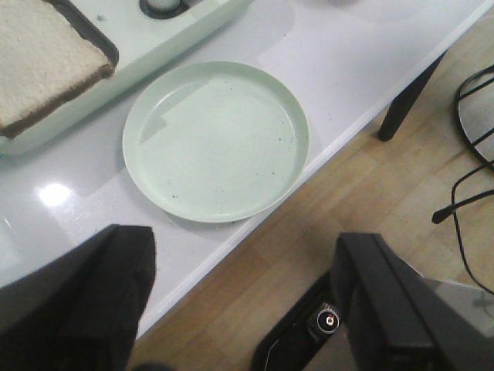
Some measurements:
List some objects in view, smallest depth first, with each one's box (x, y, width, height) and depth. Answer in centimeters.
1. bread slice: [0, 0, 114, 138]; 33.3 cm
2. light green plate: [123, 62, 186, 161]; 39.1 cm
3. black metal stand: [454, 65, 40, 106]; 127.6 cm

